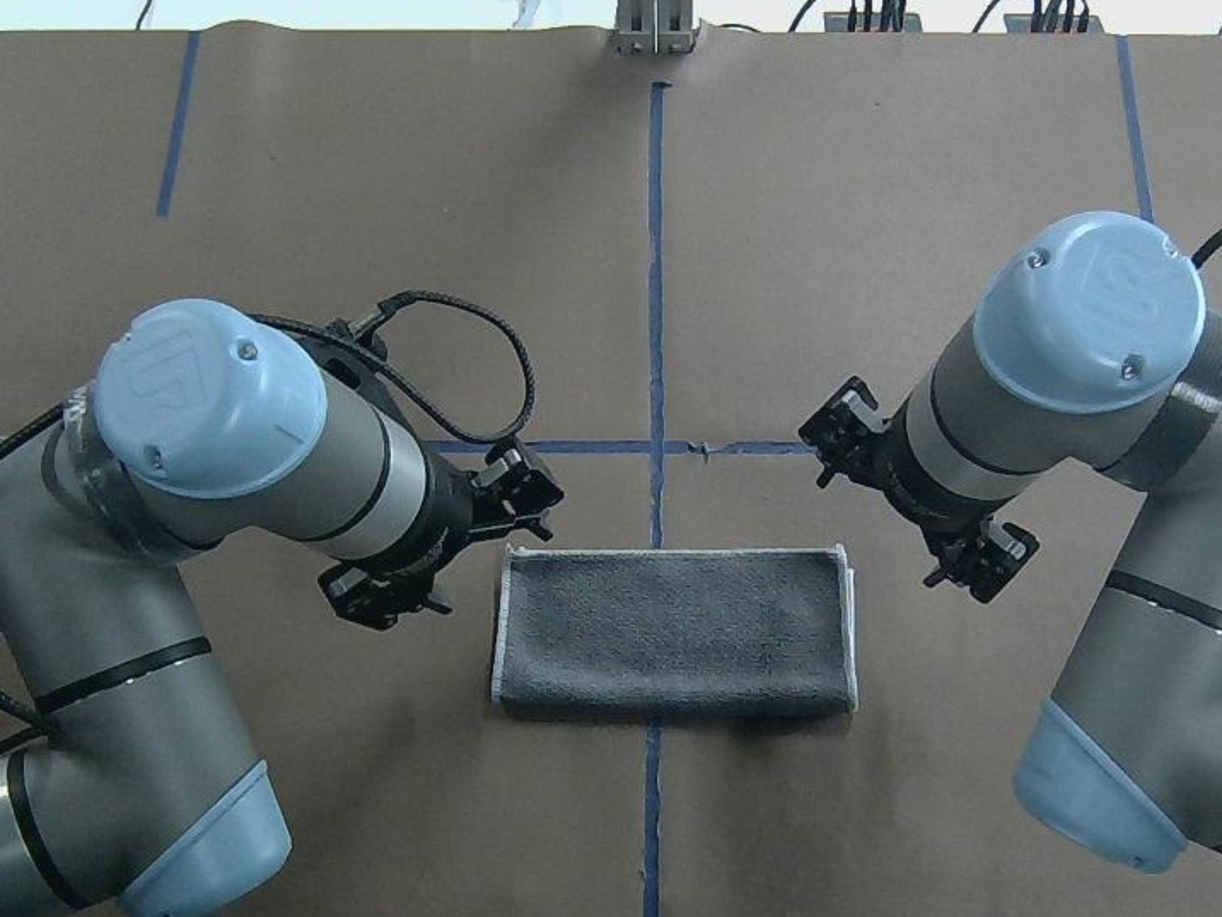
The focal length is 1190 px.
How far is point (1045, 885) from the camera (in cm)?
78.8
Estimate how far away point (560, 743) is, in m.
0.818
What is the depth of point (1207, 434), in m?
0.470
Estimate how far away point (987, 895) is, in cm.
78.7
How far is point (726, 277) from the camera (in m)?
0.949
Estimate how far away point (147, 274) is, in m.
0.943
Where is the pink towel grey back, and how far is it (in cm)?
(616, 632), 83.5 cm
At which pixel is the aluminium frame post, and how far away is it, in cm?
(654, 14), 99.2 cm
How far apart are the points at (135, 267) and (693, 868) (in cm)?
64.1
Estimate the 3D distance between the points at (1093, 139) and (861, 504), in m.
0.397
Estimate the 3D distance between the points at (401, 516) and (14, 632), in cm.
17.3
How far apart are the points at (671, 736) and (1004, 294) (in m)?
0.433
